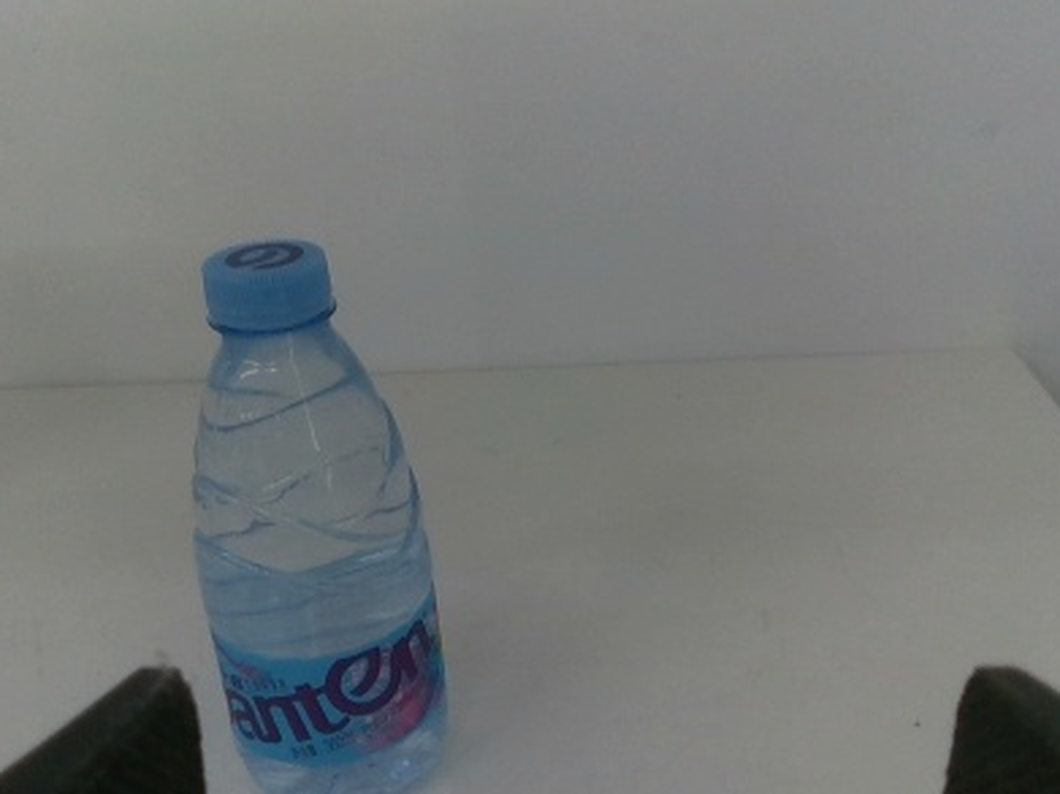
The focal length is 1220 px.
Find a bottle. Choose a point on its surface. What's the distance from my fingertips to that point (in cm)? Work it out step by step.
Where the fingertips would meet: pixel (567, 770), depth ≈ 11.9 cm
Bottle: pixel (313, 554), depth ≈ 32.4 cm
Forward = object depth - fingertip depth = 32.4 - 11.9 = 20.5 cm
Right of the fingertips ≈ -5.5 cm
Down from the fingertips ≈ -0.2 cm
Total distance = √(forward² + right² + down²) = √(20.5² + (-5.5)² + (-0.2)²) = 21.2 cm
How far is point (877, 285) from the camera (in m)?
0.623
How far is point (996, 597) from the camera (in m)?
0.447
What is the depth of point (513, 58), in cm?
57.8
